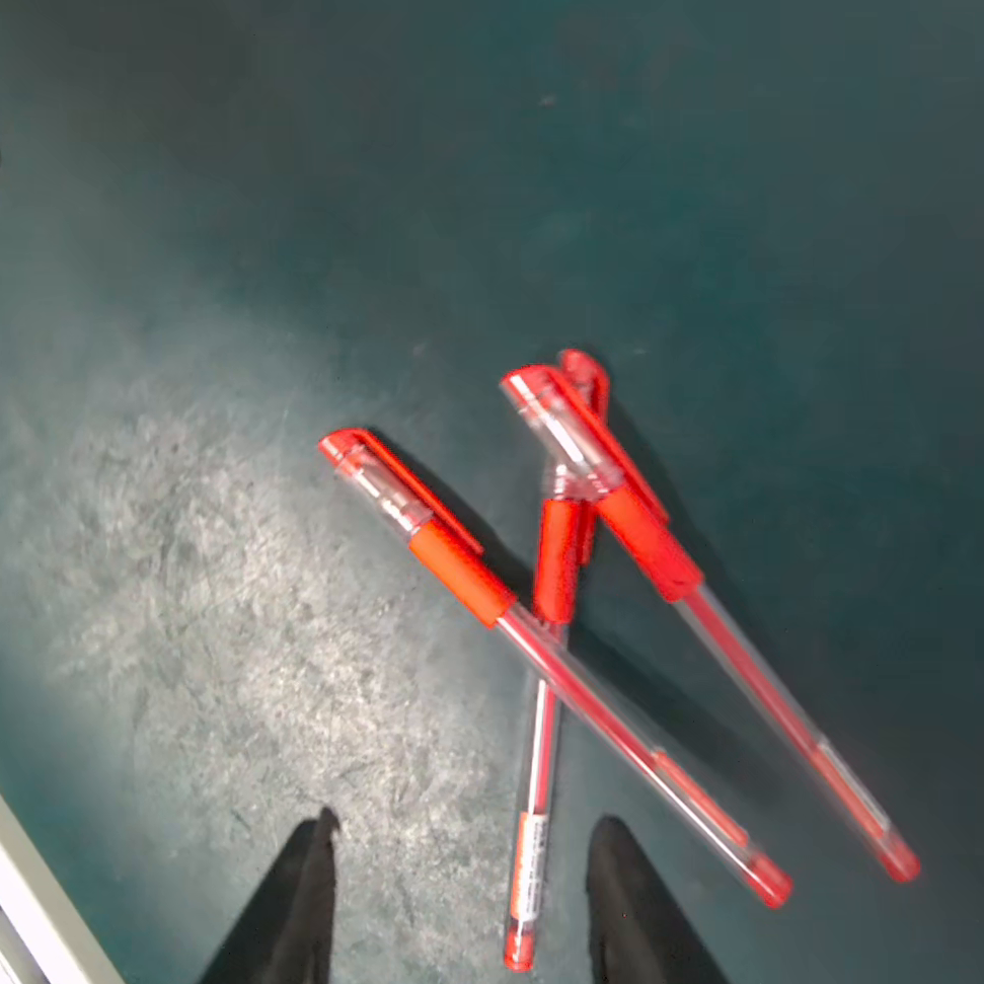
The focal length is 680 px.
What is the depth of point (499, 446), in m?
0.185
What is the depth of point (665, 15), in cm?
18.3
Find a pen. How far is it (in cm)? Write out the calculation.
Location: (373, 471)
Opposite edges: (336, 431), (780, 904)
Apparent size = √((780 − 336)² + (904 − 431)²) = 649 px
Actual size ≈ 16.1 cm
Distance = focal length × actual size ÷ apparent size = 680 × 16.1 ÷ 649 = 16.9 cm
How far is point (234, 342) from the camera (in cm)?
19.5
